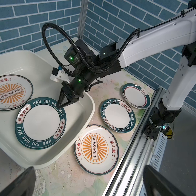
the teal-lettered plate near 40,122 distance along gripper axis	30 cm
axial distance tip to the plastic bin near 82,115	36 cm
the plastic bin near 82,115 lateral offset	left 2 cm
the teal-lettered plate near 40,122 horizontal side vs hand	left
